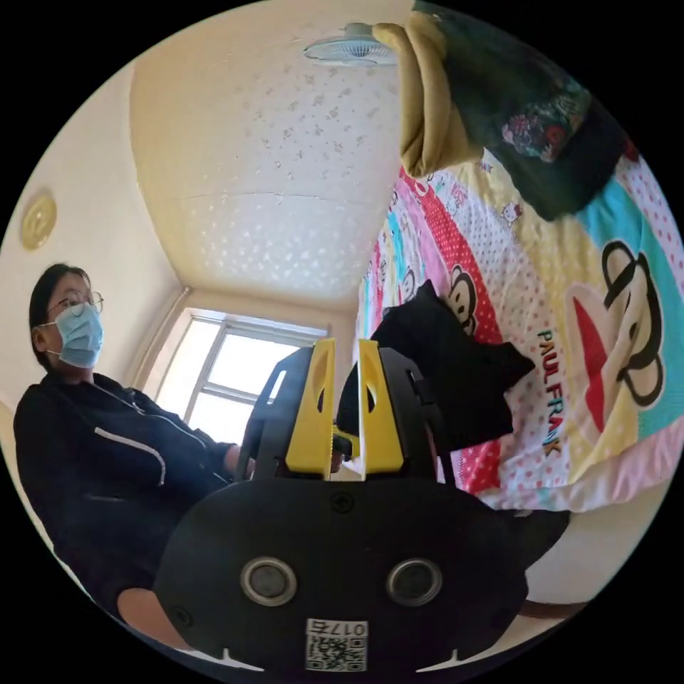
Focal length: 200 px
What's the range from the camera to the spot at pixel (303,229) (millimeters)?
Looks like 1690 mm.
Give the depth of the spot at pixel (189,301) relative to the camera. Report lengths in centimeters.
239.7 cm.
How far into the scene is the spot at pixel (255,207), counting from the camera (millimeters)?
Estimated at 1483 mm.
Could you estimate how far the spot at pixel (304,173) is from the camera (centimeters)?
Depth: 122.3 cm.
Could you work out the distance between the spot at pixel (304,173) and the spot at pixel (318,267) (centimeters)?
Looks like 100.4 cm.
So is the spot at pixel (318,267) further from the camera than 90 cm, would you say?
yes
